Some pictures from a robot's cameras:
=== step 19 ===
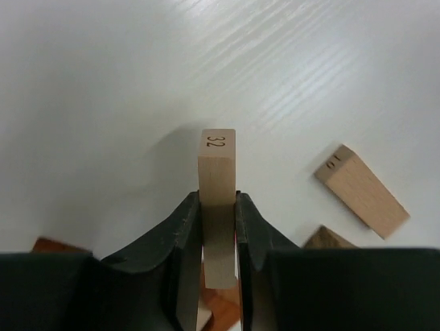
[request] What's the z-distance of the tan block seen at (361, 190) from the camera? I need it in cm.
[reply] Its depth is about 18.8 cm.
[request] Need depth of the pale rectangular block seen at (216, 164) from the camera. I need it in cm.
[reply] About 11.9 cm from the camera.
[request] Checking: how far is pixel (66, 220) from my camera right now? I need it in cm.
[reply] 17.0 cm from the camera.
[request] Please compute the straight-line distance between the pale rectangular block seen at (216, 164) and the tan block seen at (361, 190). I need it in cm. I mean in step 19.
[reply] They're about 11.2 cm apart.
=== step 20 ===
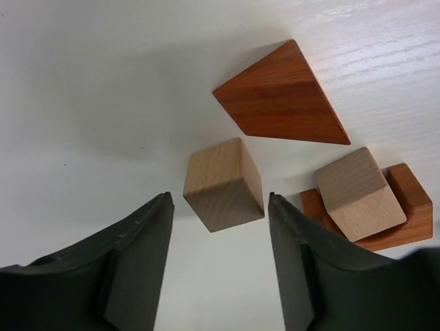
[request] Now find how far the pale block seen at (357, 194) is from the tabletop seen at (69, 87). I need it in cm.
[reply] Around 14.0 cm, point to point.
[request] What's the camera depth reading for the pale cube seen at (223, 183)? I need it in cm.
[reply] I'd estimate 13.7 cm.
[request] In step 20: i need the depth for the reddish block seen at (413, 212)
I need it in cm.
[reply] The camera is 14.7 cm from the reddish block seen at (413, 212).
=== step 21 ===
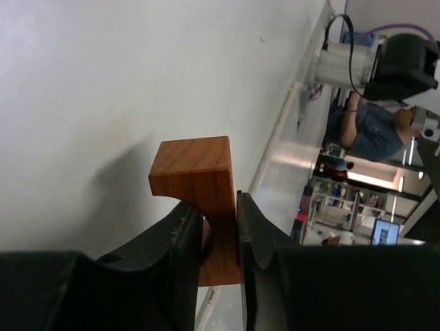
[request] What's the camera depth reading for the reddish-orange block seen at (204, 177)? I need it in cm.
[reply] Estimated at 11.3 cm.
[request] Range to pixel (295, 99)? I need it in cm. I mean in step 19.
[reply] About 16.8 cm.
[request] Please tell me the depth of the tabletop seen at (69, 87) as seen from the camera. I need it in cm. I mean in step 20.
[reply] That's 14.3 cm.
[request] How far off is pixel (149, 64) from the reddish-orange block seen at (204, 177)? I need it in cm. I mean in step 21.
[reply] About 5.5 cm.
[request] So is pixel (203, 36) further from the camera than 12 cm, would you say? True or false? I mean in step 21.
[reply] true
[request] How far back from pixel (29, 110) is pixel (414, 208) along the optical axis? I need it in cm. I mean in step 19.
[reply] My estimate is 8.0 cm.
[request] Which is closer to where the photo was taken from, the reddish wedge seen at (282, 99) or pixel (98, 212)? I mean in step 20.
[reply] The reddish wedge seen at (282, 99) is closest.
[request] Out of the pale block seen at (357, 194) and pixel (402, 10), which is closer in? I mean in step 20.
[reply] Pixel (402, 10), it seems.
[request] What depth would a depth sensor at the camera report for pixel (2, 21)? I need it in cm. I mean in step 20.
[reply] About 12.6 cm.
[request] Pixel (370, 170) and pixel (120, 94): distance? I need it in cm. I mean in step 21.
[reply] Roughly 413.2 cm.
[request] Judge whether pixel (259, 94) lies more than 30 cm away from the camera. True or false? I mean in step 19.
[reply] false
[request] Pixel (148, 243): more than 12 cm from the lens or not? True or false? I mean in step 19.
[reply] false
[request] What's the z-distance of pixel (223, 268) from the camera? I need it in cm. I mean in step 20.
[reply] The depth is 23.0 cm.
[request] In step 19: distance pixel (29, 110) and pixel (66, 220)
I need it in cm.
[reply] I'd say 6.0 cm.
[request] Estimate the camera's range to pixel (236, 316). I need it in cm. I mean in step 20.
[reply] Approximately 28.0 cm.
